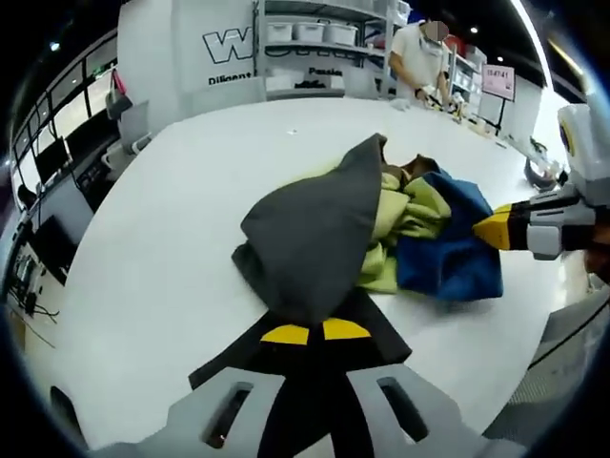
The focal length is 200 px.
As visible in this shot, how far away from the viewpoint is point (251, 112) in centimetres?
65.5

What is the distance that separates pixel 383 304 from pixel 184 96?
3.841 ft

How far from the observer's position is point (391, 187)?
0.647 feet

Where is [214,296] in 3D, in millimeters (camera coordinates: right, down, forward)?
(-79, 56, 150)

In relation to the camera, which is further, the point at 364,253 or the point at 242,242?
the point at 242,242

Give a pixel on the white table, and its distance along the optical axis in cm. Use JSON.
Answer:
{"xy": [172, 218], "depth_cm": 21.8}

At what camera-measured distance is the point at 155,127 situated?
1.61 metres

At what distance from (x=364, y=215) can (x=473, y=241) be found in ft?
0.34

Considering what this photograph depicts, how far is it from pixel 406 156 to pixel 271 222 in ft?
1.14

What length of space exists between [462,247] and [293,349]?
0.14m

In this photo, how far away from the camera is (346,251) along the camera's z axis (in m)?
0.12

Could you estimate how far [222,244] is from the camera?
19.1cm

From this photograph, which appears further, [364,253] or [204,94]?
[204,94]

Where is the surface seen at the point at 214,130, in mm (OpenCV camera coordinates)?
(-277, -288, 495)

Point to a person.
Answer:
[418,57]

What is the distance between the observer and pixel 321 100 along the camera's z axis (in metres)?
0.85

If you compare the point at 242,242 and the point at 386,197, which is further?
the point at 242,242

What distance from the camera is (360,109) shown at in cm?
71.4

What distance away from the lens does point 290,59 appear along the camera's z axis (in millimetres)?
1901
